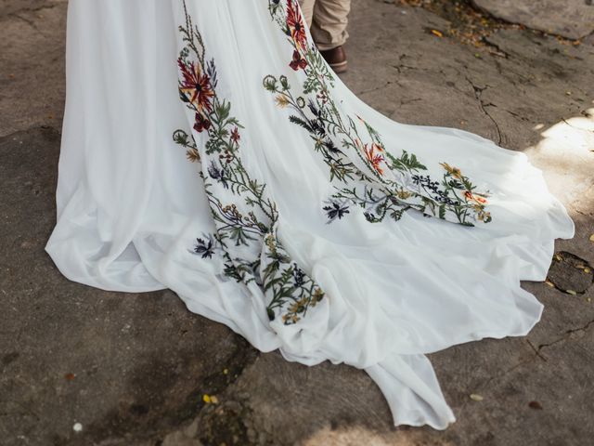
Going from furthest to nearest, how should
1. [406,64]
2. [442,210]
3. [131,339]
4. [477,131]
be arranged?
[406,64], [477,131], [442,210], [131,339]

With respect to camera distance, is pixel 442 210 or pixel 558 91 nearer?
pixel 442 210

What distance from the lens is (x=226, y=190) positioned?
6.58 feet

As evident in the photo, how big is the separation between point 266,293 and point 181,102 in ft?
2.23

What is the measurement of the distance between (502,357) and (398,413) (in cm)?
41

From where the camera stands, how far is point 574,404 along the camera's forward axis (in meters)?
1.71

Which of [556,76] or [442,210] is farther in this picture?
[556,76]

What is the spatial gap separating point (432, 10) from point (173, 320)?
3.19 m

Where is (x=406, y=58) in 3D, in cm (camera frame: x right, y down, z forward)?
(65, -97, 355)

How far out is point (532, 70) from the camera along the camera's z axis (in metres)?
3.54

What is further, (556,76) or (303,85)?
(556,76)

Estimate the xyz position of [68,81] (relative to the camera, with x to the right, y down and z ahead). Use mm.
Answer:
(-778, -482, 2039)

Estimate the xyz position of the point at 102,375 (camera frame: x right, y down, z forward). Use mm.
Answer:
(-553, 434, 1705)

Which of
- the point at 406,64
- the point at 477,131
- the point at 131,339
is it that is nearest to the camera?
the point at 131,339

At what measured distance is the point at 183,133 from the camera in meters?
2.02

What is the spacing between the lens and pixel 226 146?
1.97 m

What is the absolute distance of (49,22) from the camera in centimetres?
361

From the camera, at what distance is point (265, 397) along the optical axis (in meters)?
1.66

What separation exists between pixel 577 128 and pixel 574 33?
4.34ft

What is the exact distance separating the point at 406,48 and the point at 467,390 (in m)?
2.47

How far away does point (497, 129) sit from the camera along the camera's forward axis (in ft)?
9.60

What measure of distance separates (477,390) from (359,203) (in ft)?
2.48

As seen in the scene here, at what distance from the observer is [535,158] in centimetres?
274
